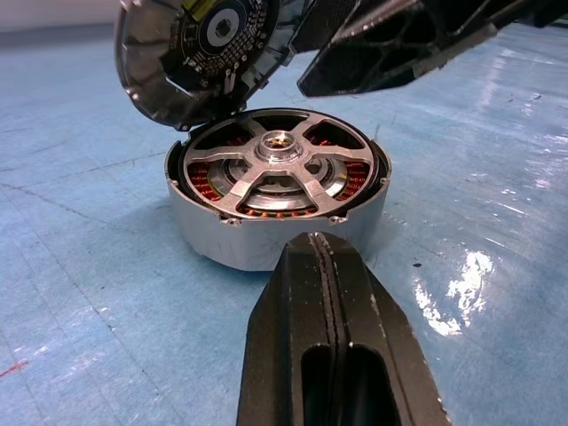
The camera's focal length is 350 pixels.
Estimate depth: the surface at (549,163).
(A) 1.8 inches
(B) 4.0 inches
(C) 0.8 inches
(D) 8.8 inches
=> D
Estimate the camera's range to the surface at (187,394).
(A) 35.5 inches
(B) 8.2 inches
(C) 3.9 inches
(D) 17.1 inches
=> C
The surface at (35,78) further away than the surface at (201,194)?
(A) Yes
(B) No
=> A
10 inches — is the surface at (147,350) closer than that to the camera?
(A) No
(B) Yes
=> B
the depth at the surface at (149,345)?
(A) 12.0 inches
(B) 7.3 inches
(C) 4.4 inches
=> C
